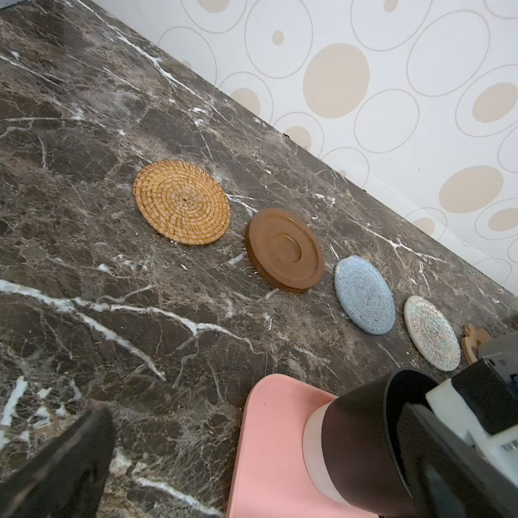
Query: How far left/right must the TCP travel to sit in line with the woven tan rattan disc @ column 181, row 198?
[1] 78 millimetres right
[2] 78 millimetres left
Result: [2]
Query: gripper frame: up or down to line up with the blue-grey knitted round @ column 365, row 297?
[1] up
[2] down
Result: [2]
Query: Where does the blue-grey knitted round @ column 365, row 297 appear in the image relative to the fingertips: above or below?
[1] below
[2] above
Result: [2]
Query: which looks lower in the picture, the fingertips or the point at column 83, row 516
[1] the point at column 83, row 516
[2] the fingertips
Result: [1]
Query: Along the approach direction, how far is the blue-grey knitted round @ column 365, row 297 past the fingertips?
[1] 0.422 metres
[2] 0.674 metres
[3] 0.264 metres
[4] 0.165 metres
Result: [3]
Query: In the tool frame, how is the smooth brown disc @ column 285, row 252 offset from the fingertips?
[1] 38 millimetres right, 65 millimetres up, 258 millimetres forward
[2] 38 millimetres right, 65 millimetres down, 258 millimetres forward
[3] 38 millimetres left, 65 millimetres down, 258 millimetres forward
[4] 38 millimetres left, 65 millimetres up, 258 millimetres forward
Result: [2]
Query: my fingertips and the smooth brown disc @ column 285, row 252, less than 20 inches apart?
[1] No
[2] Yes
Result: [2]
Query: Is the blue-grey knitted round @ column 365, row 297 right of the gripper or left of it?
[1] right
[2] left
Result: [1]
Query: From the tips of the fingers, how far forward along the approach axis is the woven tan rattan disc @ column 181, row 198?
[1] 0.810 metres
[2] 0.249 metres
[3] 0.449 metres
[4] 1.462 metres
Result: [2]
